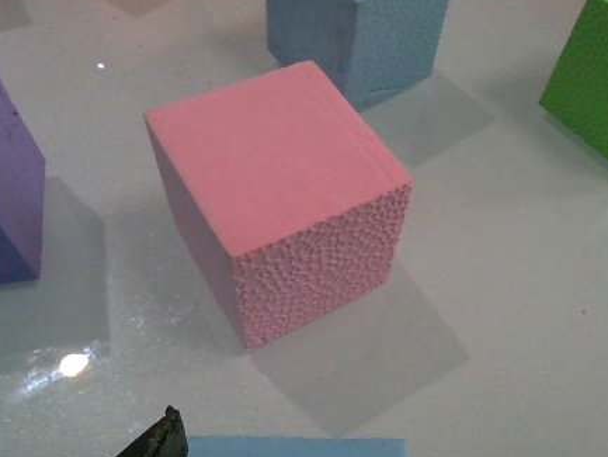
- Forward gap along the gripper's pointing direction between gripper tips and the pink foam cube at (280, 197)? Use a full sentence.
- Along the tool axis, the pink foam cube at (280, 197) sits beyond the tool tip by 7.0 centimetres.
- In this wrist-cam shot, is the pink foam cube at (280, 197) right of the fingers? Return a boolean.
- false
